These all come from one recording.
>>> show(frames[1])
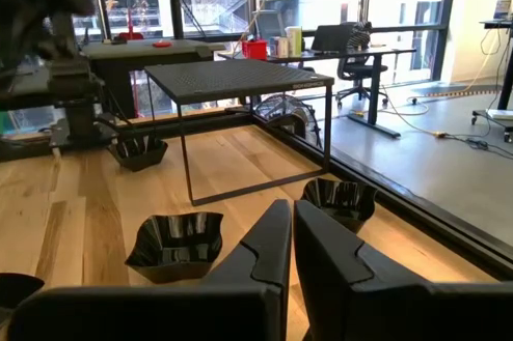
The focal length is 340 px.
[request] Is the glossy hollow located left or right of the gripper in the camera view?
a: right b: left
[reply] b
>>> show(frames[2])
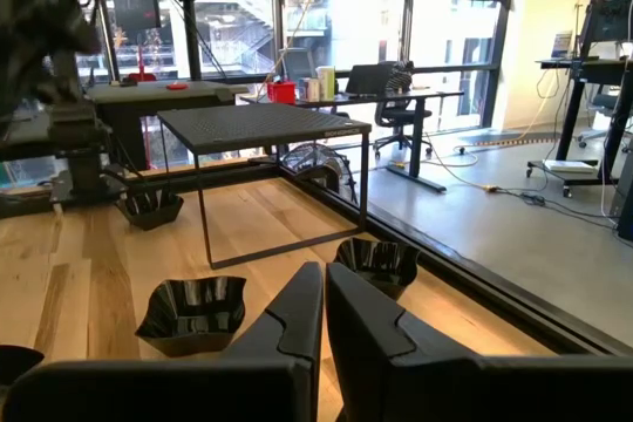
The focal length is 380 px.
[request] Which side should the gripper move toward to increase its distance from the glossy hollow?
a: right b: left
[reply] a
